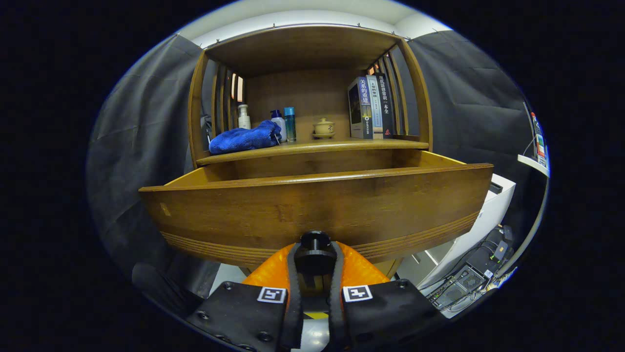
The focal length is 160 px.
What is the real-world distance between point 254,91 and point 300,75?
0.22 m

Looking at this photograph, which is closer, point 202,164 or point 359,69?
point 202,164

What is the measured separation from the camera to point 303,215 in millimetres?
135

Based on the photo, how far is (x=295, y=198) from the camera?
0.423 ft

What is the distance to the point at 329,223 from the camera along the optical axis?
0.457 feet

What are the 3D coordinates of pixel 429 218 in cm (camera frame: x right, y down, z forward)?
(12.9, 4.7, 14.6)

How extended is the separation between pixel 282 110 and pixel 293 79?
0.18 m

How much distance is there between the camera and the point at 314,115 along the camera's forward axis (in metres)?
0.63

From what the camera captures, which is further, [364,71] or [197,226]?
[364,71]

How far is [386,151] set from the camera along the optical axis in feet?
1.45

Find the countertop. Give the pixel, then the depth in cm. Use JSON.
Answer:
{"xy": [312, 146], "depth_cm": 30.5}

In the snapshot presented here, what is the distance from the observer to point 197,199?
0.419ft

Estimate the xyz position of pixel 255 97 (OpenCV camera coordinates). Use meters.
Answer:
(-0.275, -0.438, 0.580)

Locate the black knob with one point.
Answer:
(315, 240)

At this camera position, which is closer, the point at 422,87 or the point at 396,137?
the point at 422,87

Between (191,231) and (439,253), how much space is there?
2.344 feet

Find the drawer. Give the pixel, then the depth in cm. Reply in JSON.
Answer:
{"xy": [317, 210], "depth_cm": 13.4}

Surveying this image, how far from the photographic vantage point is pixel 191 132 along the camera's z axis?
27.4cm

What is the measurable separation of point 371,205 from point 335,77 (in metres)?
0.70

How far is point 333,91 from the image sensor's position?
589 mm
